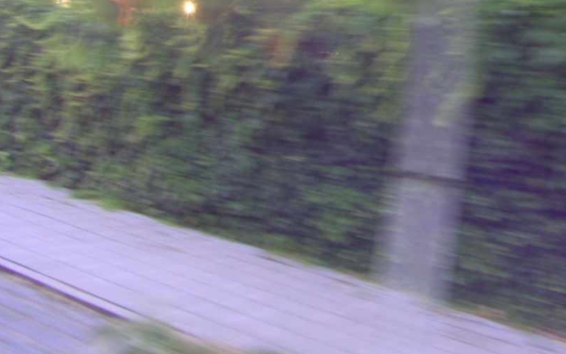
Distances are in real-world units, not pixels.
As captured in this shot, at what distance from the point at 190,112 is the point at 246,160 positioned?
100cm

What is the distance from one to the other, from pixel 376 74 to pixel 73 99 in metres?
4.43

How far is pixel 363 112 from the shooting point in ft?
20.7

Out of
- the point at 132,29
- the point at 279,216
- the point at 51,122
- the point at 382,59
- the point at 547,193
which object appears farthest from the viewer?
the point at 51,122

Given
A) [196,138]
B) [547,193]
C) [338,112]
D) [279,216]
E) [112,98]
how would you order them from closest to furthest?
[547,193] < [338,112] < [279,216] < [196,138] < [112,98]

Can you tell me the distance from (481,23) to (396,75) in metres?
0.83

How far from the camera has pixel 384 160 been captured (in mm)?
6418

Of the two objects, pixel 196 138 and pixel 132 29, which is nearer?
pixel 132 29

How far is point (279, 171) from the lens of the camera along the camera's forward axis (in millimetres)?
6992

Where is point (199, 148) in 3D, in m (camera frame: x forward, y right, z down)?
(7.82, -0.90, -0.31)

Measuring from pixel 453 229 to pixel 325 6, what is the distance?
3.80 metres

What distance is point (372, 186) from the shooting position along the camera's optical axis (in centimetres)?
657

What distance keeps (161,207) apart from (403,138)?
322cm

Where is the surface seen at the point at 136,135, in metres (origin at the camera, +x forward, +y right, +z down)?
(8.16, -1.64, -0.47)

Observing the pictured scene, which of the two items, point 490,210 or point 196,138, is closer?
point 490,210

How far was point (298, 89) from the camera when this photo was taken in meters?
6.79

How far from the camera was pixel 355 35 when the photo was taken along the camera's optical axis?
6090 mm

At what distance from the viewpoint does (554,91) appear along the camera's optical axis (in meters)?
5.17

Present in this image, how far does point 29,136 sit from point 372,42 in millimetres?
5765

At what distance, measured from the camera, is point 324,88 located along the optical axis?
22.1 ft

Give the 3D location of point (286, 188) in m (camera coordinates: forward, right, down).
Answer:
(7.06, 0.05, 0.10)

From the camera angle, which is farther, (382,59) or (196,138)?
(196,138)

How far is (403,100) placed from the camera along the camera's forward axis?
6.07 m
